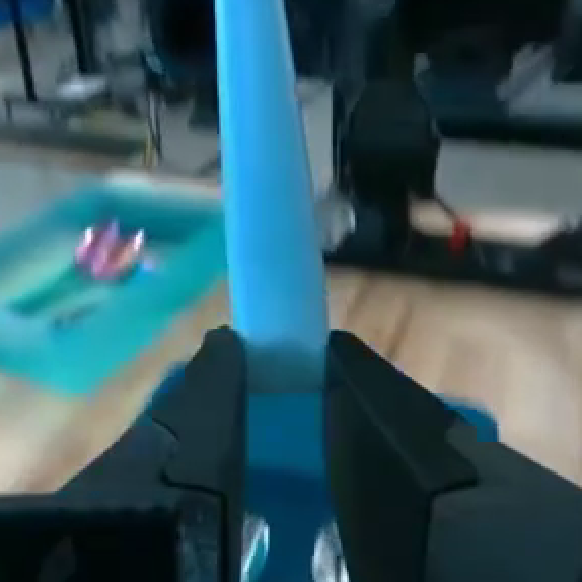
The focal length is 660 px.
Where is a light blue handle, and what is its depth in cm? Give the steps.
Position in the image: (272, 250)
Edge pixels: (223, 136), (301, 129)
Apparent span = sqrt((301 - 223)**2 + (136 - 129)**2) = 78 px
Physical span ~ 1.2 cm
Distance from the camera = focal length * physical span / apparent span = 660 * 1.2 / 78 = 10.2 cm
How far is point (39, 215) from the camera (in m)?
0.664
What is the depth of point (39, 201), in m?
3.196
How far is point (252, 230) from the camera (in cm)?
9.8
